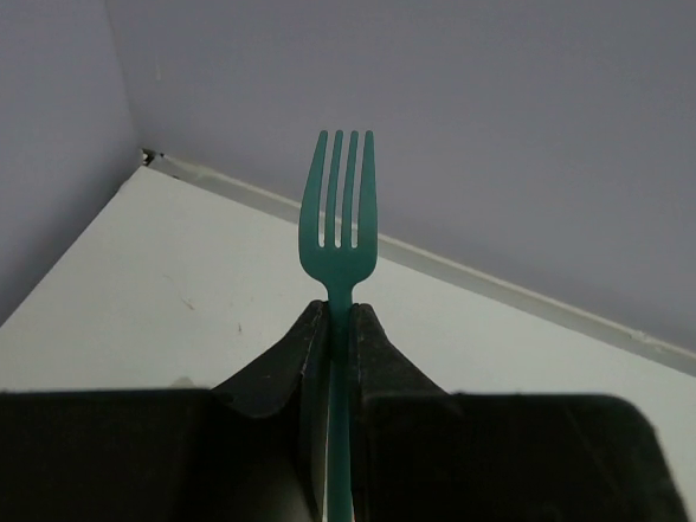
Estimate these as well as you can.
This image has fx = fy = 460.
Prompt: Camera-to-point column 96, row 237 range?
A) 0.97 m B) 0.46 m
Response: B)

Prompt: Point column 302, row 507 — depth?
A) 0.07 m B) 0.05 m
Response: A)

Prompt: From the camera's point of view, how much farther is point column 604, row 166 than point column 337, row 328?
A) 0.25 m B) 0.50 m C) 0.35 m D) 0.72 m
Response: A)

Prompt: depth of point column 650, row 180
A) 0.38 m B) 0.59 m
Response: A)

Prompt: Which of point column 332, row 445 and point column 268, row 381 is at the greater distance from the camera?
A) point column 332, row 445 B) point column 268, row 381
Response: A)

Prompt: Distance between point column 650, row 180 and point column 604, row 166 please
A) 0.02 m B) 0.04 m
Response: B)

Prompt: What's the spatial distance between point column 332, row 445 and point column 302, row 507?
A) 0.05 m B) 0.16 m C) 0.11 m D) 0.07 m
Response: A)

